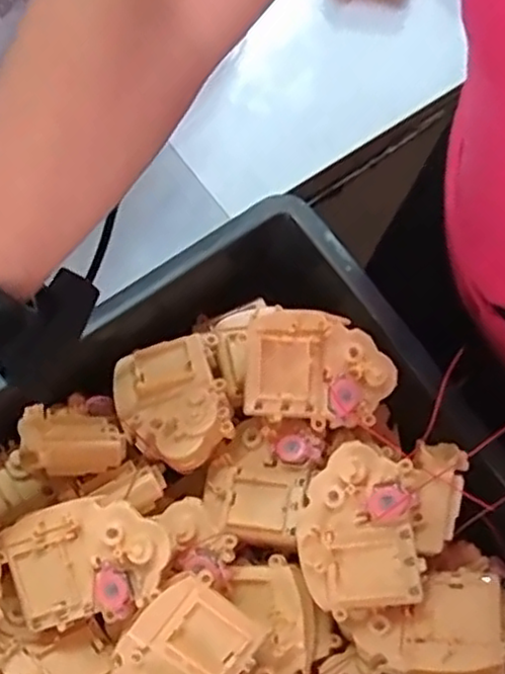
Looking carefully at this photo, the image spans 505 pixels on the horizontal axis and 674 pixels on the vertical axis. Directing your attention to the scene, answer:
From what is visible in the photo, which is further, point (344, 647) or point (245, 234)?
point (245, 234)

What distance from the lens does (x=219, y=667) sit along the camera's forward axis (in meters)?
0.373

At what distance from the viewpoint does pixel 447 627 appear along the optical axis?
1.313ft

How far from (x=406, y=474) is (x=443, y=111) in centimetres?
33.6

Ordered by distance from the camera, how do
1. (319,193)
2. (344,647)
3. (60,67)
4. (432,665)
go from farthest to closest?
(319,193) > (344,647) > (432,665) > (60,67)

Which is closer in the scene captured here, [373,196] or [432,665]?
[432,665]

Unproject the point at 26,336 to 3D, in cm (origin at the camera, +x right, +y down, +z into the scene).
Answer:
(-11.5, 0.0, 34.9)

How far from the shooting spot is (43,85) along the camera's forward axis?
0.293m

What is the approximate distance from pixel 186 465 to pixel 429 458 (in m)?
0.148

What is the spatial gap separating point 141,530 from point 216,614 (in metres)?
0.065

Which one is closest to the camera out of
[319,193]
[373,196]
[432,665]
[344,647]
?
[432,665]

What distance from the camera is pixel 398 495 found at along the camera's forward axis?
400 millimetres

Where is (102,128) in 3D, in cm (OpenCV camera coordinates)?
(-6.4, -8.6, 30.7)

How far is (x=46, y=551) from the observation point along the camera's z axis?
1.258 ft

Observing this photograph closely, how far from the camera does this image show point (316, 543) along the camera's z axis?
1.355 ft

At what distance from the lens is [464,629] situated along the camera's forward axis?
39.7 centimetres

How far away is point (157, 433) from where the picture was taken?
17.54 inches

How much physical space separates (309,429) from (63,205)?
22.5 cm

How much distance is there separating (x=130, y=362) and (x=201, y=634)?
195mm

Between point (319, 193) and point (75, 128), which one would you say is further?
point (319, 193)

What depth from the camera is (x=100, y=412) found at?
48.4 centimetres

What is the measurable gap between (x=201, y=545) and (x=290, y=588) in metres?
0.061

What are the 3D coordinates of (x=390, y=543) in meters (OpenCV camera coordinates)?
(0.081, 0.122, 0.404)
